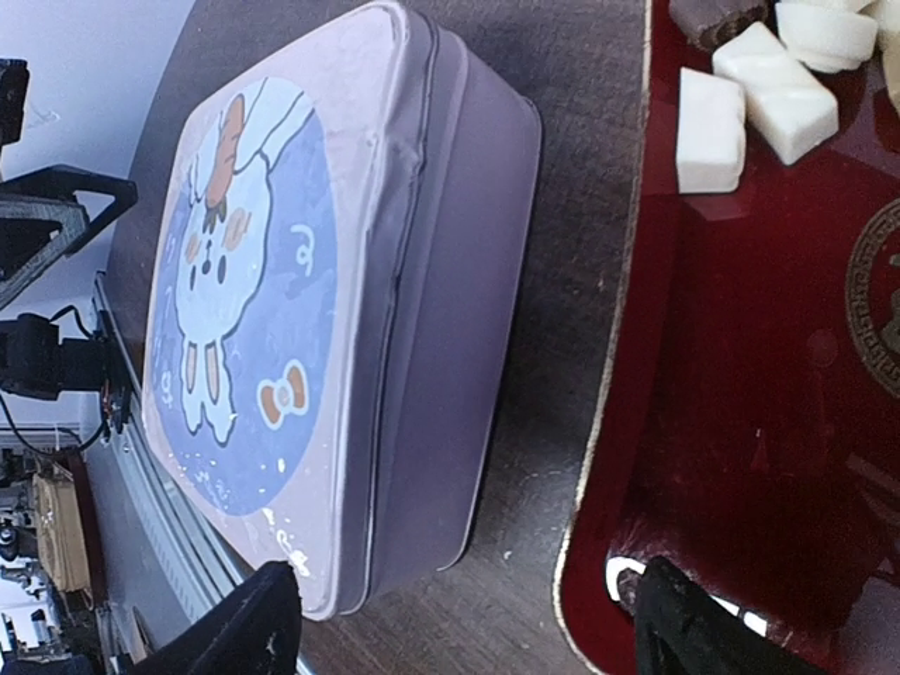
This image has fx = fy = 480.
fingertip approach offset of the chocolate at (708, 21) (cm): 6.2
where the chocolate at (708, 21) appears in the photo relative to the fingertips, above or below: above
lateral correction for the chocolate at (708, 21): right
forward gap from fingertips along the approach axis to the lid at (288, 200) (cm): 6.6
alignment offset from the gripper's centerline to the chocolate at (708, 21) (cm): right 6.7, up 12.6
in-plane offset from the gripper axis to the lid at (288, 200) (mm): left 49, up 71
